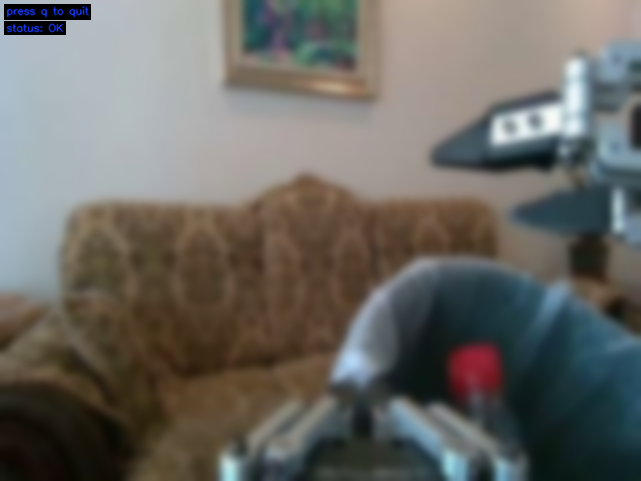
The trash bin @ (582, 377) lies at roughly 0.9 ft from the camera.
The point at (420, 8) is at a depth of 7.5 ft.
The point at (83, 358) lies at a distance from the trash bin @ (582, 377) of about 3.8 ft.
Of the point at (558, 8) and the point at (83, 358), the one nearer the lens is the point at (83, 358).
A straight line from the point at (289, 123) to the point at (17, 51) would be 3.7 ft long.
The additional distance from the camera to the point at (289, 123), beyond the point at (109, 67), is 1.0 ft.
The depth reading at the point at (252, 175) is 6.6 ft.
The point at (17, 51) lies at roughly 5.4 ft from the camera.
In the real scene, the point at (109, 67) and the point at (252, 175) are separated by 2.3 ft, point to point.
